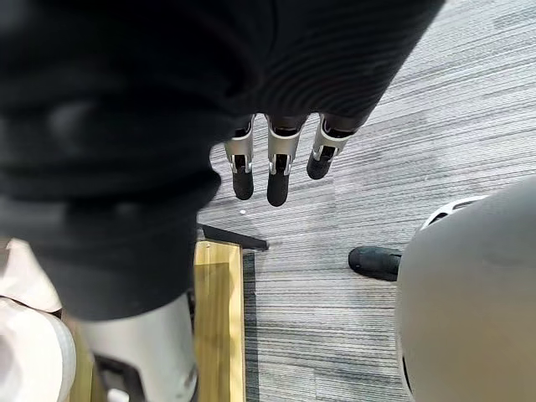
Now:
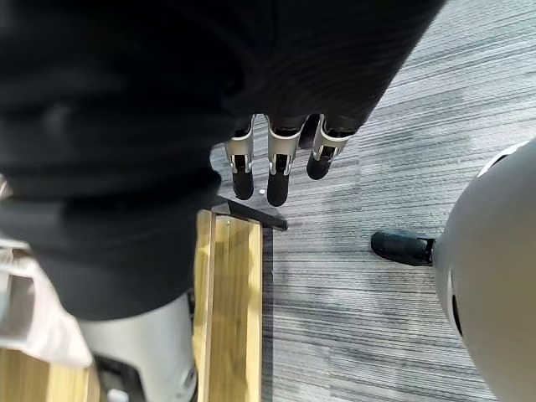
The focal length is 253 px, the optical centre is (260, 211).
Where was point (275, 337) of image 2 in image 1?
[259, 361]
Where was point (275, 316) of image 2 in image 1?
[259, 339]
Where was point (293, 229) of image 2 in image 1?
[274, 249]
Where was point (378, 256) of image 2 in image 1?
[355, 273]
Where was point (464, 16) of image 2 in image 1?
[424, 43]
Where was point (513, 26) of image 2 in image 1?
[470, 51]
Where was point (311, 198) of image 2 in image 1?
[291, 217]
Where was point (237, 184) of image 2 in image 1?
on the gripper
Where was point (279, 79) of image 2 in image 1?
on the gripper
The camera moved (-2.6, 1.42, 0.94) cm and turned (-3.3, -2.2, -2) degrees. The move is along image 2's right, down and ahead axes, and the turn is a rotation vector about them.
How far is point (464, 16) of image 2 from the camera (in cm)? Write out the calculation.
Match in image 1: (424, 43)
Lens distortion: too large to triangulate
Depth by eye ≈ 53.6 cm
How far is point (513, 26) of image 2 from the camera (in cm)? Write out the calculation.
Match in image 1: (470, 51)
Lens distortion: too large to triangulate
Depth by eye ≈ 48.9 cm
